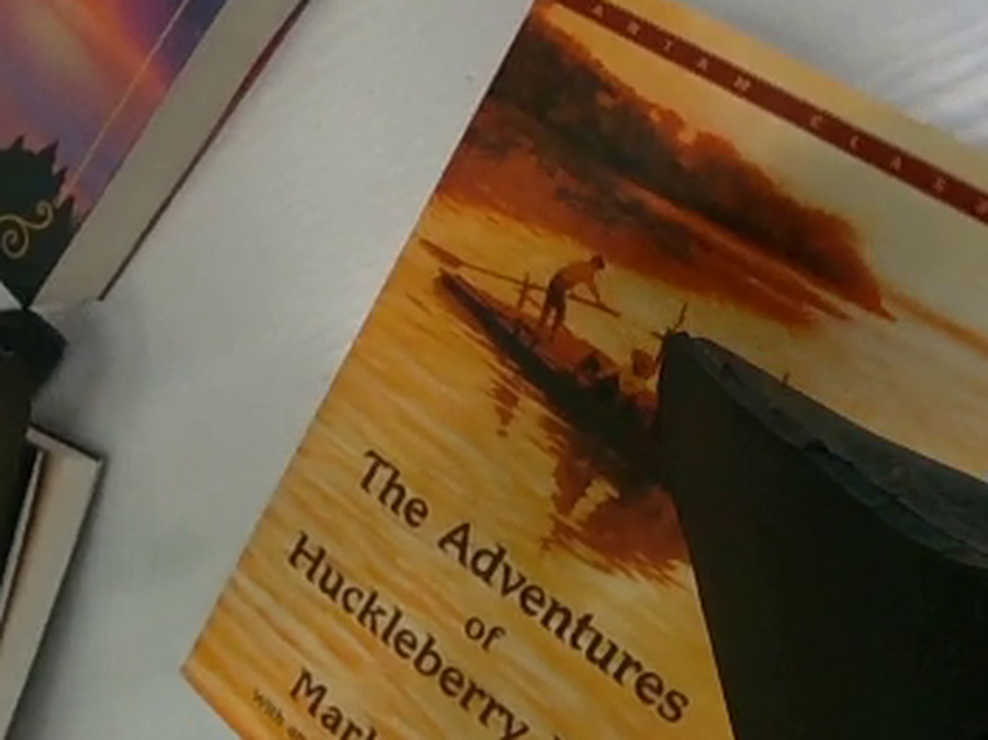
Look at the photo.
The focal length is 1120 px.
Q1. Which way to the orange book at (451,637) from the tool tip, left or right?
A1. right

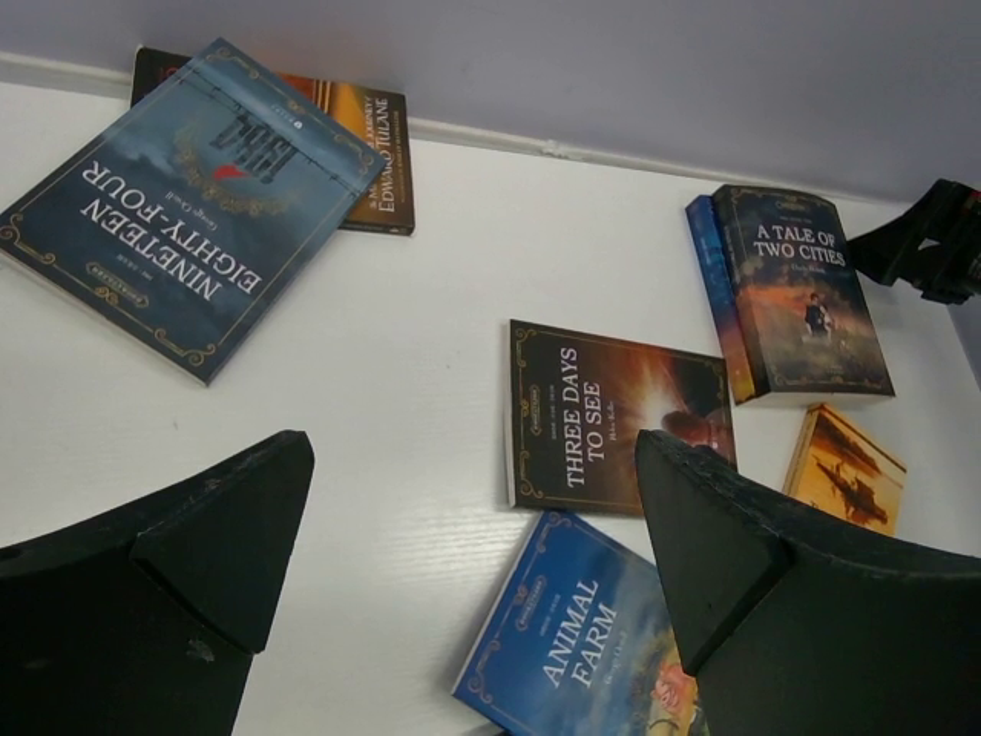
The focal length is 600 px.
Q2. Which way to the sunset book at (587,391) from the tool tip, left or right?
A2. right

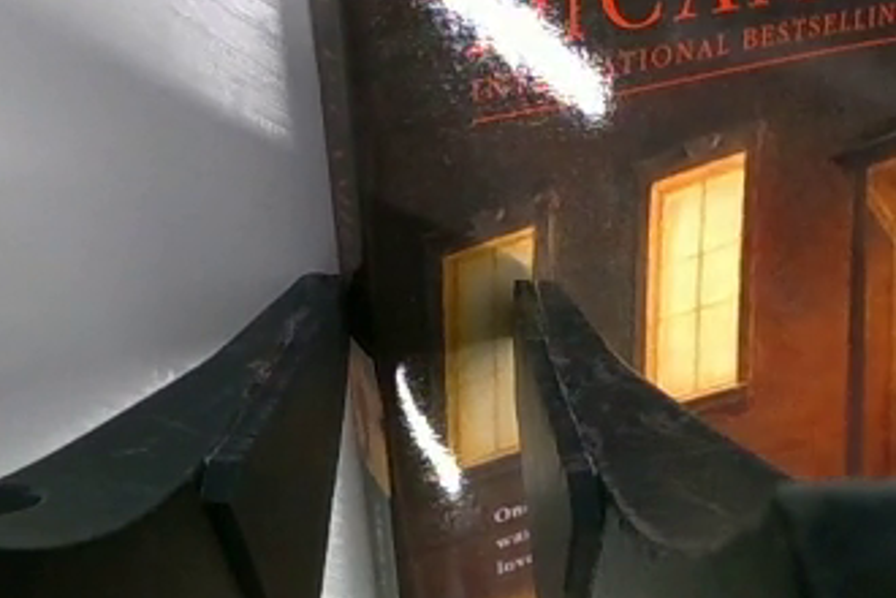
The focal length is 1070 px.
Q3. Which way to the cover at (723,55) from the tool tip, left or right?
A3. right

